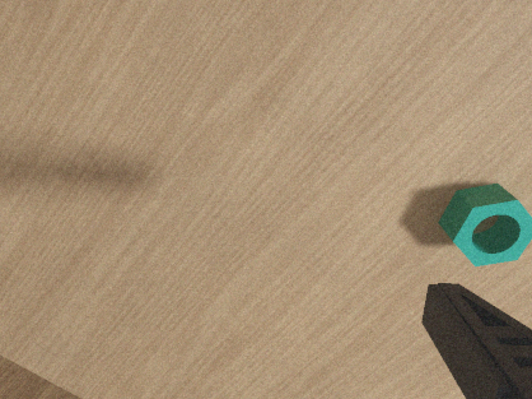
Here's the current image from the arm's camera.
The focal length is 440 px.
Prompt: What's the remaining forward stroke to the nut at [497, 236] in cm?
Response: 4.7 cm.

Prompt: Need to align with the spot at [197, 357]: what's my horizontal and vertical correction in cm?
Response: Left: 0.6 cm and down: 6.8 cm.

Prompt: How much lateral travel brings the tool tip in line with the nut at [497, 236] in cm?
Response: Right: 8.1 cm.

